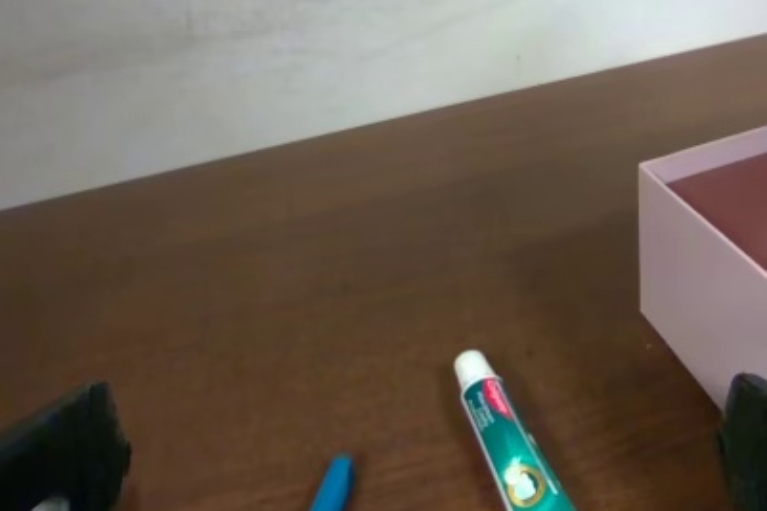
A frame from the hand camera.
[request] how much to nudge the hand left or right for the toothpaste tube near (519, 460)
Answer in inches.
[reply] Right 1.5 inches.
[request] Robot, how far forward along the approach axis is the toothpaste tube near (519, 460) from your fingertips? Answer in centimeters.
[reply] 10.7 centimeters.
